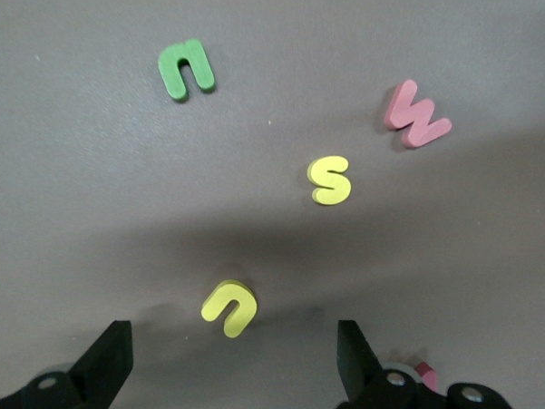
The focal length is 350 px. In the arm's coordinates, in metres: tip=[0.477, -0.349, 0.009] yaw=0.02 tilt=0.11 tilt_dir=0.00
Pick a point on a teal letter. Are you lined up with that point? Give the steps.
Teal letter: pixel (189, 53)
Spot straight below the gripper: (234, 316)
Error right in the picture: about -0.017 m
Error up in the picture: about 0.129 m
Picture right, in the arm's axes = (cos(yaw), sin(yaw)) = (cos(0.02), sin(0.02)) = (1.000, 0.020)
Picture up, in the arm's axes = (-sin(yaw), cos(yaw)) = (-0.020, 1.000)
Move = error right * picture right + error up * picture up = -0.017 * (1.000, 0.020) + 0.129 * (-0.020, 1.000) = (-0.020, 0.129) m
Goal = tip + move = (0.477, -0.349) + (-0.020, 0.129) = (0.457, -0.220) m
Length of the move = sqrt((-0.020)^2 + 0.129^2) = 0.131 m
Lined up (within 0.02 m)? 0.131 >= 0.02, so no
